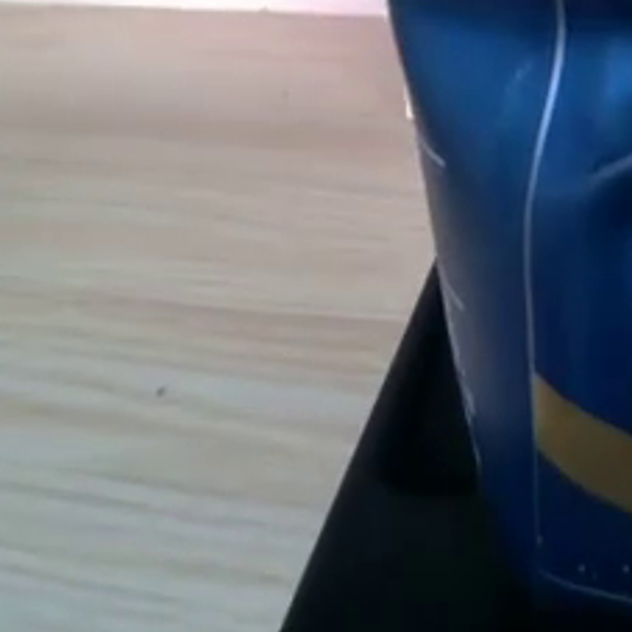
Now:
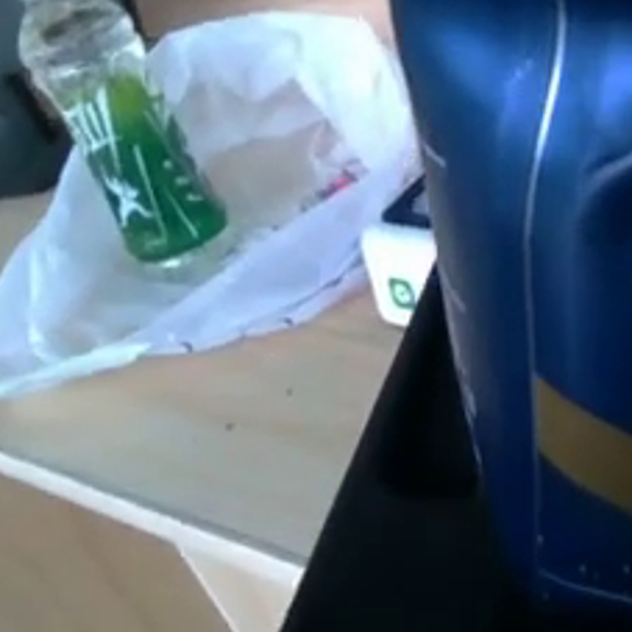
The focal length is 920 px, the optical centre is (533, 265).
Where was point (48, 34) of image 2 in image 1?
out of view
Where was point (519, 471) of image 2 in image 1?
on the gripper
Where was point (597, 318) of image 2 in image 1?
on the gripper
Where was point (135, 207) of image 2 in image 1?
out of view
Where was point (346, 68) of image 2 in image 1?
out of view
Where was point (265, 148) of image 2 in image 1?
out of view
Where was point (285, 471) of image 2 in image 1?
out of view
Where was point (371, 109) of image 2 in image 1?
out of view
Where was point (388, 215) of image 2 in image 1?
out of view
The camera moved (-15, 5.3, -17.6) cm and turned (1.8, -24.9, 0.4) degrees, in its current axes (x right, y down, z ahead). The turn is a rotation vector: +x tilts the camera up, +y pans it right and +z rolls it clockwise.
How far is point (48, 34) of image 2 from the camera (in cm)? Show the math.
In image 1: out of view, so can't triangulate
Estimated depth: about 57.3 cm
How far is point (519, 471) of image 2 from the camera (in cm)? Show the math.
In image 1: it moves with the camera, so can't triangulate
Estimated depth: about 6.8 cm
